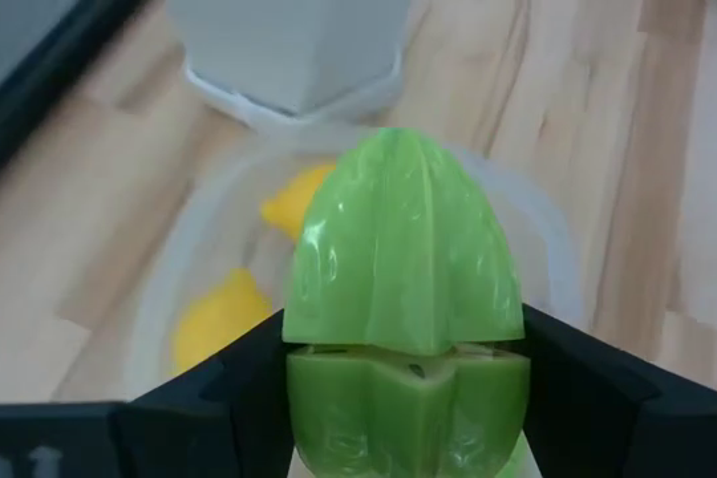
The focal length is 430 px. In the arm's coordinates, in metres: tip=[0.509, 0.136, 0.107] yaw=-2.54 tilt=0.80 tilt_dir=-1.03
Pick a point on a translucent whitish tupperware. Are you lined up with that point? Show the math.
Translucent whitish tupperware: at (550, 252)
Spot straight below the gripper: (400, 318)
Offset right in the image ≈ 0.076 m
Offset up in the image ≈ 0.046 m
Image right, in the arm's axes = (cos(yaw), sin(yaw)) = (cos(-2.54), sin(-2.54)) = (-0.824, -0.566)
Image up, in the arm's axes = (-sin(yaw), cos(yaw)) = (0.566, -0.824)
Move = offset right × image right + offset up × image up = 0.076 × (-0.824, -0.566) + 0.046 × (0.566, -0.824) = (-0.037, -0.081) m
New position = tip + move = (0.509, 0.136) + (-0.037, -0.081) = (0.472, 0.055) m
Distance to move = √((-0.037)² + (-0.081)²) = 0.089 m
Lined up (within 0.02 m)? 0.089 ≥ 0.02, so no
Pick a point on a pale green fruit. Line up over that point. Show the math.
Pale green fruit: at (405, 306)
Spot straight below the gripper: (400, 318)
Offset right in the image ≈ -0.004 m
Offset up in the image ≈ -0.007 m (as if seen from straight overhead; perspective puts the point's pixel above the landing spot)
Image right, in the arm's axes = (cos(yaw), sin(yaw)) = (cos(-2.54), sin(-2.54)) = (-0.824, -0.566)
Image up, in the arm's axes = (-sin(yaw), cos(yaw)) = (0.566, -0.824)
Move = offset right × image right + offset up × image up = -0.004 × (-0.824, -0.566) + (-0.007) × (0.566, -0.824) = (-0.001, 0.008) m
New position = tip + move = (0.509, 0.136) + (-0.001, 0.008) = (0.508, 0.144) m
Distance to move = √((-0.001)² + 0.008²) = 0.008 m
Lined up before the move (within 0.02 m)? 0.008 < 0.02, so yes
